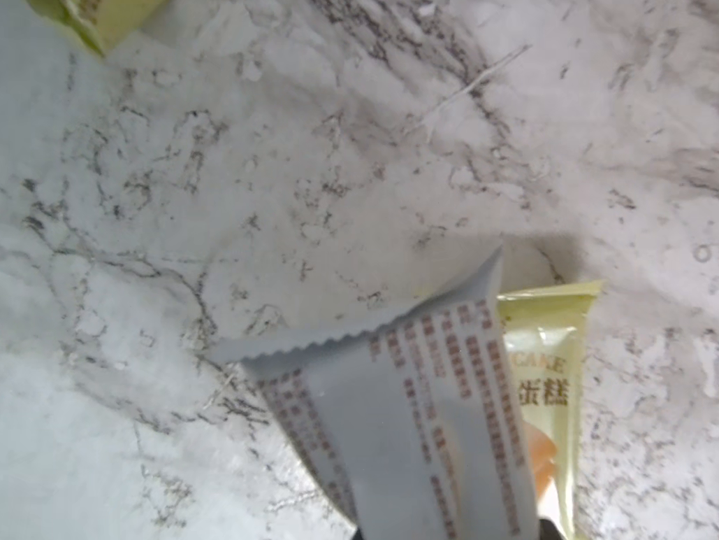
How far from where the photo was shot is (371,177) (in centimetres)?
14.1

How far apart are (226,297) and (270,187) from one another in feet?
0.107

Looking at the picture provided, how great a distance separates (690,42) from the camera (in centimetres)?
12.8

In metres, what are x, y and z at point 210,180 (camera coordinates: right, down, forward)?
(-0.041, -0.024, 0.145)

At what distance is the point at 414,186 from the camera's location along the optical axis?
139mm

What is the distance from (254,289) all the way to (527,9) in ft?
0.367

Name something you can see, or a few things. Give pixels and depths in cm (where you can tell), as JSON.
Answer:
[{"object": "white cookie packet", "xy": [417, 429]}, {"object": "pale yellow cookie packet", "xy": [550, 391], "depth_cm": 12.7}]

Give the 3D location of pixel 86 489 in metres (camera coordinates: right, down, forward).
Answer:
(-0.077, 0.060, 0.154)

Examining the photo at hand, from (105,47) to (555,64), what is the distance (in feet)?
0.391

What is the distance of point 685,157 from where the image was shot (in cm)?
13.0

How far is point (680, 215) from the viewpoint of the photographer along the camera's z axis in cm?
13.1

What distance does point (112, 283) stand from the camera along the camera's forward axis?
0.150 meters

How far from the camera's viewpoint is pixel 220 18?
14.3cm

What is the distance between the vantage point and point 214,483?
0.151 m

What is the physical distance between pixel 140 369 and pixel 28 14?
97 mm
